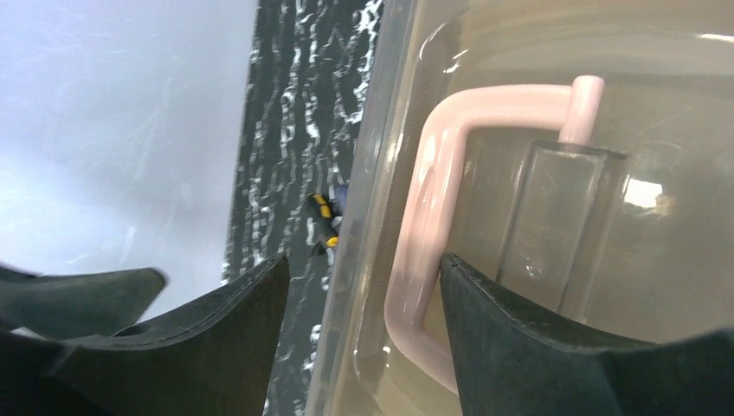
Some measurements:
[request] The gripper tips — how far from the handle at (549,107)? In cm, please. Tell me briefly.
[reply] 8.5 centimeters.
